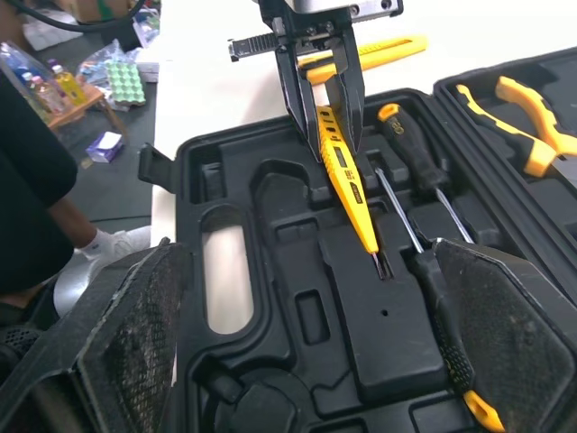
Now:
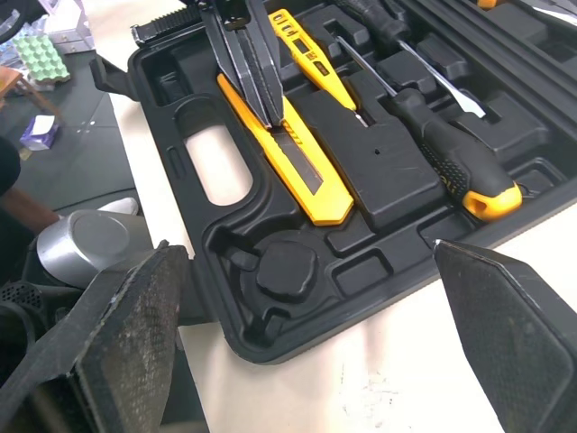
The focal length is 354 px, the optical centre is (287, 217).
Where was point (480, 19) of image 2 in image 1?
[522, 190]
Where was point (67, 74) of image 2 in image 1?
[143, 100]
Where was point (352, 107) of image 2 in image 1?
[374, 250]
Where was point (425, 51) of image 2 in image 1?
[461, 208]
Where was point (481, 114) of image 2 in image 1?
hidden
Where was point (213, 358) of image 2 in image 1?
out of view
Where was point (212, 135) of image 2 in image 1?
[233, 239]
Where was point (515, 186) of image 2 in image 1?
hidden
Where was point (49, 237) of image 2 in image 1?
[68, 279]
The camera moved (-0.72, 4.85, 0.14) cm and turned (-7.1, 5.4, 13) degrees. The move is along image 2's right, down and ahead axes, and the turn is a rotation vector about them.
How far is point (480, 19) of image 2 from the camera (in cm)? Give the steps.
Same point in image 1: (522, 190)
Lens distortion: small
With the camera's turn undone = (522, 190) rotated by (7.1, -5.4, -13) degrees = (466, 101)
Disparity in y = 101 - 19 = 82 px
Pixels from centre = 101 - 217 = -116 px
Depth = (focal length * move down - pixels from centre * move ahead) / disparity = (354 * 4.85 - (-116) * 0.14) / 82 = (1716.9 - (-16.24)) / 82 = 1733.14 / 82 = 21.1 cm
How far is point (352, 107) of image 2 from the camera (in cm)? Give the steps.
Same point in image 1: (374, 250)
Lens distortion: small
With the camera's turn undone = (374, 250) rotated by (7.1, -5.4, -13) degrees = (340, 190)
Disparity in y = 190 - 107 = 83 px
Pixels from centre = 190 - 217 = -27 px
Depth = (focal length * move down - pixels from centre * move ahead) / disparity = (354 * 4.85 - (-27) * 0.14) / 83 = (1716.9 - (-3.78)) / 83 = 1720.68 / 83 = 20.7 cm
